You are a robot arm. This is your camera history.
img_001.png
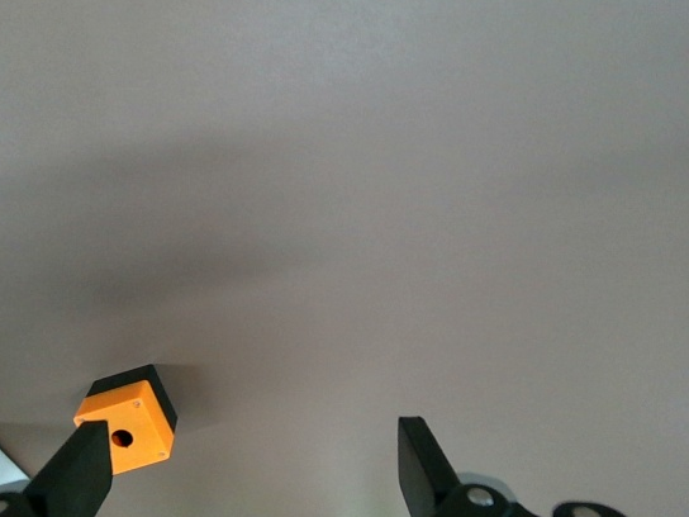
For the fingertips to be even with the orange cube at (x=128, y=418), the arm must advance 30.5 cm.
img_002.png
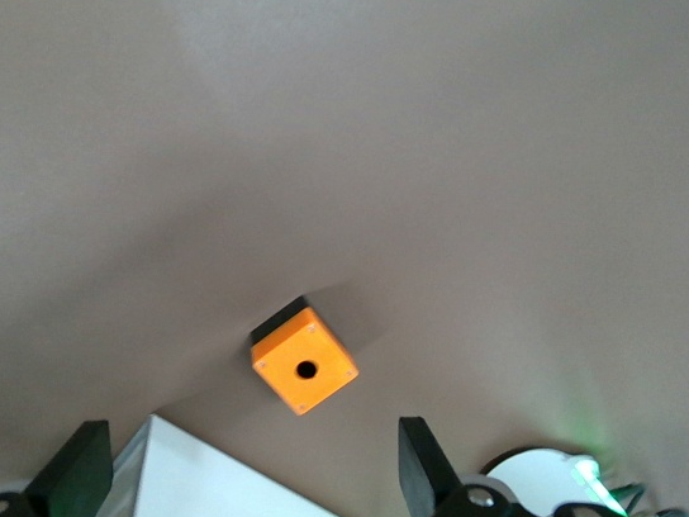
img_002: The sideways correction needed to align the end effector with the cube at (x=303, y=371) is 3.0 cm to the right.
